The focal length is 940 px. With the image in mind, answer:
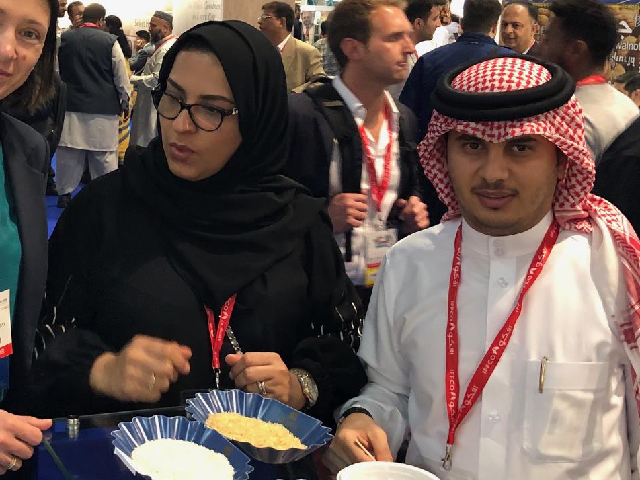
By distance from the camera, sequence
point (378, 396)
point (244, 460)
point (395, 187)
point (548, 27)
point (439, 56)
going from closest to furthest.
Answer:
point (244, 460) → point (378, 396) → point (395, 187) → point (548, 27) → point (439, 56)

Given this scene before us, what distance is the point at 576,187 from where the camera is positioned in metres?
1.61

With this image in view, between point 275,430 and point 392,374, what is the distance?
0.32 m

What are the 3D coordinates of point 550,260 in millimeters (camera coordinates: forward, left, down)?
(1612, -393, 35)

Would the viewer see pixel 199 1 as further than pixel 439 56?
Yes

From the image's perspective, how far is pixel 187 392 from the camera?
1.64m

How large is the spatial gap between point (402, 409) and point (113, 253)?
629mm

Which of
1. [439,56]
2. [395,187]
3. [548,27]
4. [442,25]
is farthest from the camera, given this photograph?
[442,25]

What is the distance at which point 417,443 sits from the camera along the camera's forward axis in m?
1.66

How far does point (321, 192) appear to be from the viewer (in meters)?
3.17

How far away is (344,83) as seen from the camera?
11.1ft

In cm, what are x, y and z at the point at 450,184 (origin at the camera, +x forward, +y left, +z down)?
(173, -24, -10)

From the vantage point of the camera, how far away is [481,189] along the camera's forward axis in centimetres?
157

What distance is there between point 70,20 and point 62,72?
3504 mm

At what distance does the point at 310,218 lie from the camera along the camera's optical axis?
1.96 metres

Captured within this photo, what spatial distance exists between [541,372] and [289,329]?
54 cm

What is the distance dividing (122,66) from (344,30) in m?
5.20

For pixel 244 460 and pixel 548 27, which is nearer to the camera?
pixel 244 460

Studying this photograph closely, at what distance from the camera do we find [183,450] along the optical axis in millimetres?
1392

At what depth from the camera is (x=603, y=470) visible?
1.58 meters

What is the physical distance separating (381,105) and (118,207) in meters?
1.76

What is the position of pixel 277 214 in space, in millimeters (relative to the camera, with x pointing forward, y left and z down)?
(1928, 88, -53)

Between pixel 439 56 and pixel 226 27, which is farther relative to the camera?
pixel 439 56
